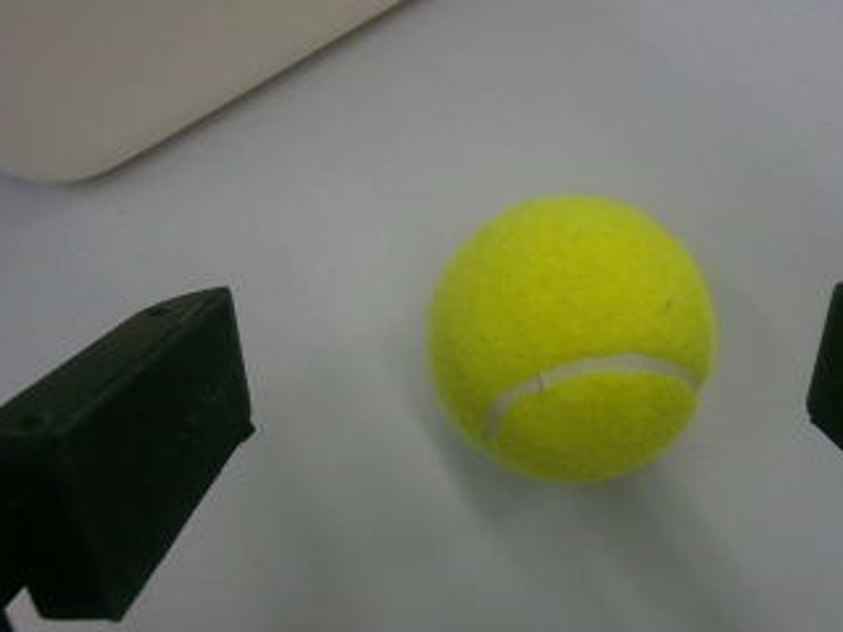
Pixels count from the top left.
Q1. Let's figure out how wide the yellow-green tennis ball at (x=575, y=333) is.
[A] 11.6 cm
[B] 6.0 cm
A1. [B] 6.0 cm

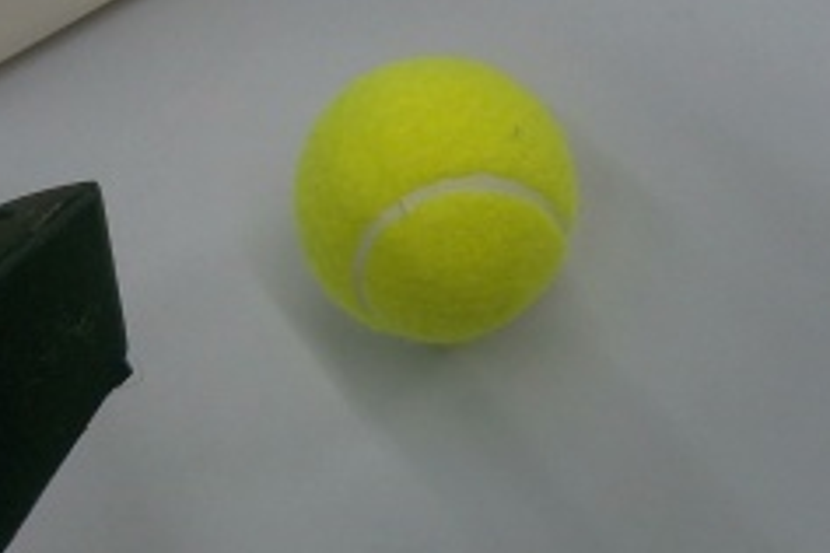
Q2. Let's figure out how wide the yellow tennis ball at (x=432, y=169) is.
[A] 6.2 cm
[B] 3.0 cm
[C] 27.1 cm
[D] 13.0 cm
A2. [A] 6.2 cm

